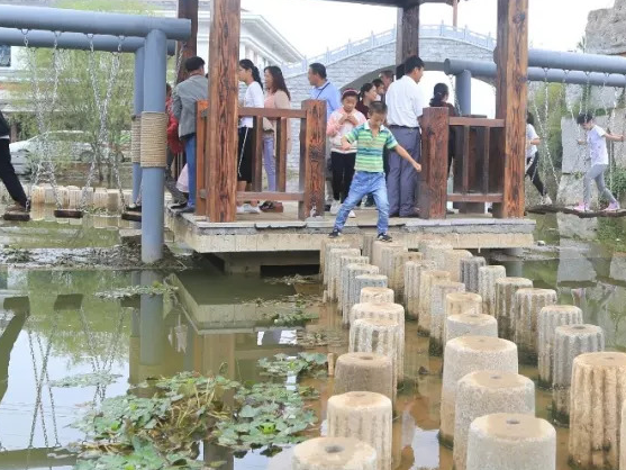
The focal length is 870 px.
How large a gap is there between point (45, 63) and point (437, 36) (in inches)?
454

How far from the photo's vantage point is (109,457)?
4.02 meters

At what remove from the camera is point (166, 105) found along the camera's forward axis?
9.59m

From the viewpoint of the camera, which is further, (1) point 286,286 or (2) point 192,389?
(1) point 286,286

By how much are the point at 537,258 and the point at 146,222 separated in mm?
4752

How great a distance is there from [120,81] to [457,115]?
14.6 meters

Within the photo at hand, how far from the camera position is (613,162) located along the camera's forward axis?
17.7 meters

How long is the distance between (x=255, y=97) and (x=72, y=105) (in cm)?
1546

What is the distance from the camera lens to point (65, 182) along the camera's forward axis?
2086cm

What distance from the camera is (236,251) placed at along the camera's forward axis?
8081mm

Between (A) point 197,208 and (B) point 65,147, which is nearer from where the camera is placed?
(A) point 197,208

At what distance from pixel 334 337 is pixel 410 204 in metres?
3.30

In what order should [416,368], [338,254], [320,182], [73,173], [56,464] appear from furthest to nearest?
1. [73,173]
2. [320,182]
3. [338,254]
4. [416,368]
5. [56,464]

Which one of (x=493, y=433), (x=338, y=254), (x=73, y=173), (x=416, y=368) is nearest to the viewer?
(x=493, y=433)

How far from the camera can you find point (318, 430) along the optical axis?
423cm

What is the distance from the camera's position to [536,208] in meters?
9.42

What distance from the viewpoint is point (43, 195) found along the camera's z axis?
1713 cm

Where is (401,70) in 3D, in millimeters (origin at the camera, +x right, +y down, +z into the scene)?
(926, -1725, 9008)

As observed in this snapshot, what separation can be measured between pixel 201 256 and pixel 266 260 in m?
1.30

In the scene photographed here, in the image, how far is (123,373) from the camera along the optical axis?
17.8 feet

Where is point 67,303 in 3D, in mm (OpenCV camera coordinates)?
(-2019, 554, 7633)

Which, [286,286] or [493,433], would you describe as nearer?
[493,433]

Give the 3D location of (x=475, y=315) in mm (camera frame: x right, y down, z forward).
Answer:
(885, 437, 4701)
